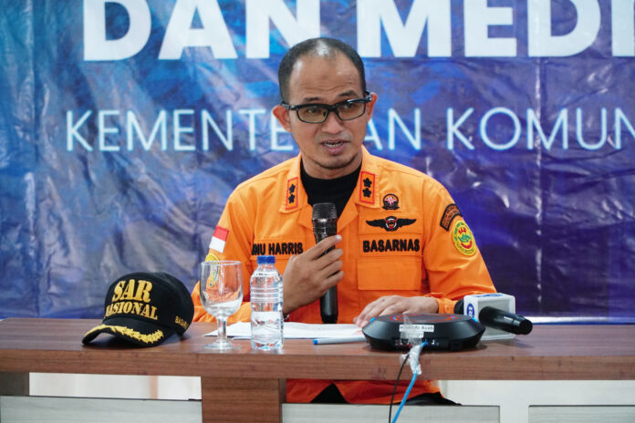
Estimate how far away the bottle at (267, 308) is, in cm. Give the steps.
Edge pixels: (266, 255), (268, 351)
Actual span across the view ≈ 16.7 cm
Apparent span = √((268 - 266)² + (351 - 255)²) = 96 px
Focal length ≈ 2400 px
Distance from the camera = focal length · actual span / apparent span = 2400 · 16.7 / 96 = 417.5 cm
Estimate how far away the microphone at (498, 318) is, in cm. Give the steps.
Edge pixels: (454, 307), (532, 329)
Actual span across the view ≈ 14.5 cm
Apparent span = √((532 - 454)² + (329 - 307)²) = 81 px
Distance from the camera = focal length · actual span / apparent span = 2400 · 14.5 / 81 = 429.6 cm
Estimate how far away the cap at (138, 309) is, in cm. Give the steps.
Edge pixels: (82, 342), (190, 295)
Actual span across the view ≈ 21.1 cm
Apparent span = √((190 - 82)² + (342 - 295)²) = 118 px
Distance from the camera = focal length · actual span / apparent span = 2400 · 21.1 / 118 = 429.2 cm
